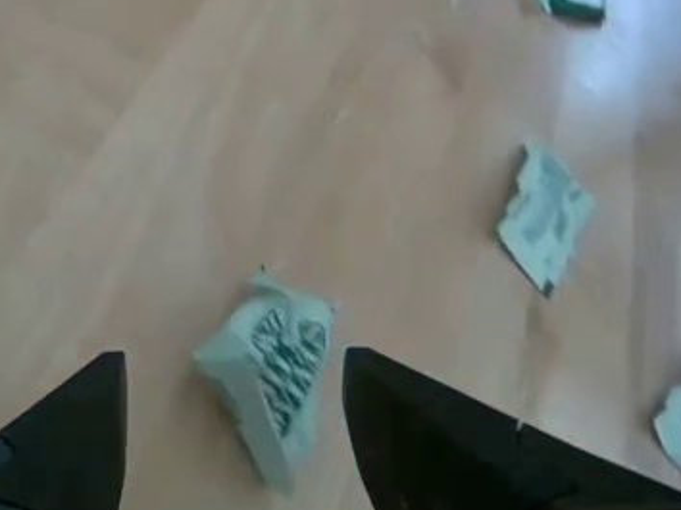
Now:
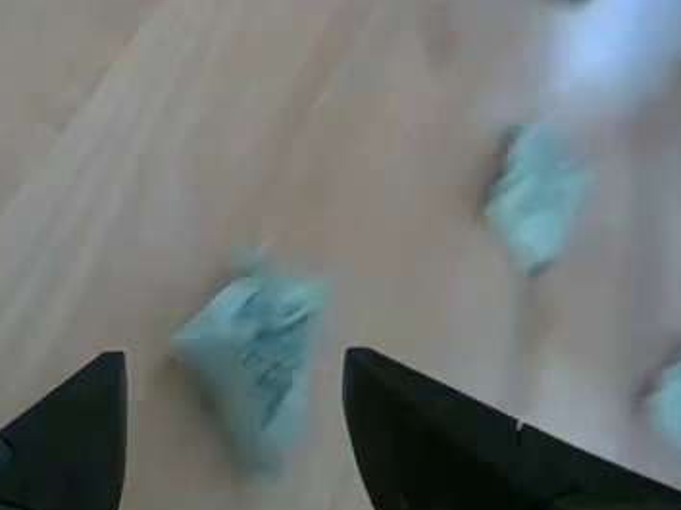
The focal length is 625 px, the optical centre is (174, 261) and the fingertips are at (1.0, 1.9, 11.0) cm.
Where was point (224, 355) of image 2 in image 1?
[242, 371]
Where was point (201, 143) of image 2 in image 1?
[221, 165]
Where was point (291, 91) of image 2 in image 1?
[307, 115]
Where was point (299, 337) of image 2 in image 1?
[314, 353]
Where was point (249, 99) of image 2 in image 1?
[267, 123]
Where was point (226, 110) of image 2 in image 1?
[245, 134]
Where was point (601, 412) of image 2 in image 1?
[607, 433]
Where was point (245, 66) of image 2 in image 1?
[263, 91]
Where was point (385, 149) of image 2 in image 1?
[397, 171]
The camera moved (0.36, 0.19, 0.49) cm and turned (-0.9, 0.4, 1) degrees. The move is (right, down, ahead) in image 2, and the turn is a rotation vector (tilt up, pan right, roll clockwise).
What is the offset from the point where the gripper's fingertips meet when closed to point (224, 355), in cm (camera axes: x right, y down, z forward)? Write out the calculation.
In image 1: (242, 371)
Lens distortion: small
Without the rotation = (242, 371) rotated by (0.9, -0.4, -1) degrees = (239, 360)
Shift in x = 239 - 224 = 15 px
Pixels from centre = 239 - 174 = 65 px
Depth = (focal length * move right - pixels from centre * move ahead) / shift = (625 * 0.36 - 65 * 0.49) / 15 = (225 - 31.85) / 15 = 193.15 / 15 = 12.9 cm
Right of the camera = (x - centre x) * depth / focal length = (224 - 174) * 12.9 / 625 = 1.0 cm
Down from the camera = (y - centre y) * depth / focal length = (355 - 261) * 12.9 / 625 = 1.9 cm
From the fingertips = (right, down, depth) - fingertips = (1.0, 1.9, 12.9) - (1.0, 1.9, 11.0) = (0.0, 0.0, 1.9) cm
Between the fingers? no
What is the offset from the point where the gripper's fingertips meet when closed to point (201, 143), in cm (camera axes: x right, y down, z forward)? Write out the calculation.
In image 1: (221, 165)
Lens distortion: small
Without the rotation = (221, 165) rotated by (0.9, -0.4, -1) degrees = (215, 154)
Shift in x = 215 - 201 = 14 px
Pixels from centre = 215 - 174 = 41 px
Depth = (focal length * move right - pixels from centre * move ahead) / shift = (625 * 0.36 - 41 * 0.49) / 14 = (225 - 20.09) / 14 = 204.91 / 14 = 14.6 cm
Right of the camera = (x - centre x) * depth / focal length = (201 - 174) * 14.6 / 625 = 0.6 cm
Down from the camera = (y - centre y) * depth / focal length = (143 - 261) * 14.6 / 625 = -2.8 cm
From the fingertips = (right, down, depth) - fingertips = (0.6, -2.8, 14.6) - (1.0, 1.9, 11.0) = (-0.4, -4.7, 3.6) cm
Between the fingers? no
